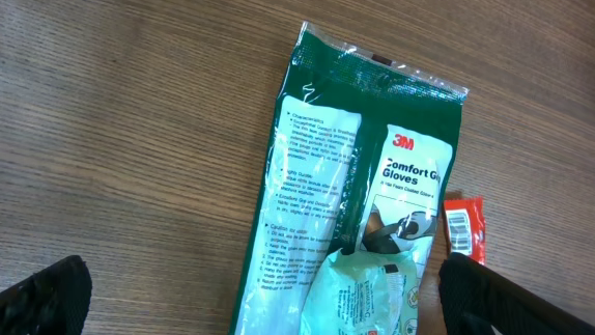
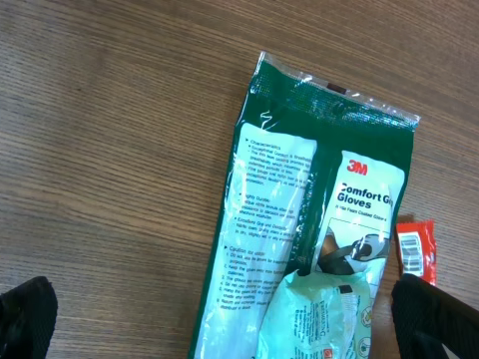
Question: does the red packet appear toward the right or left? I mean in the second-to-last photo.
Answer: Right.

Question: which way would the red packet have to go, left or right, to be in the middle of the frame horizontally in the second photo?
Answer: Left.

